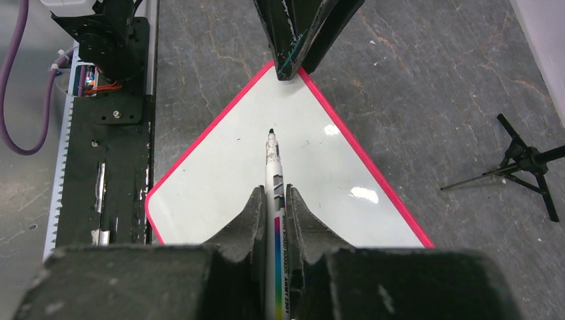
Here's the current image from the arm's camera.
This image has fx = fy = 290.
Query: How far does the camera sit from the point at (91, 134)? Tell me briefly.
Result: 0.423 metres or so.
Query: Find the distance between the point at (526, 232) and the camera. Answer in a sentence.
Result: It's about 0.443 metres away.
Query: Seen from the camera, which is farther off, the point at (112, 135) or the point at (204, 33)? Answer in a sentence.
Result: The point at (204, 33) lies farther out.
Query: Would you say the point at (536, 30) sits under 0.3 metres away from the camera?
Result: Nope.
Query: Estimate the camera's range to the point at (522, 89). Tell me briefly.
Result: Around 0.526 metres.
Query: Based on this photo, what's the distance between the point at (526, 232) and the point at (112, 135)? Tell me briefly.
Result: About 0.650 metres apart.
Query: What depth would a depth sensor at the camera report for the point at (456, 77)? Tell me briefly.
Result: Somewhere near 0.521 metres.
